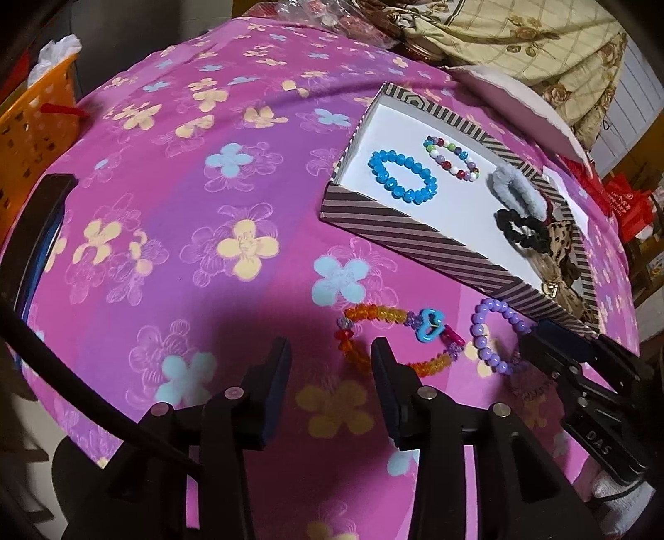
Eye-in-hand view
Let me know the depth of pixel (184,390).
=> I'd estimate 113 mm.
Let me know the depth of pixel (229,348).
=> I'd estimate 129 mm.
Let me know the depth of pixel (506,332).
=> I'd estimate 176 mm.
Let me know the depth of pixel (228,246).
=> I'd estimate 153 mm.
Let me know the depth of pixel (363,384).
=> I'd estimate 138 mm.
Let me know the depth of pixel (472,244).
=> I'd estimate 203 mm.
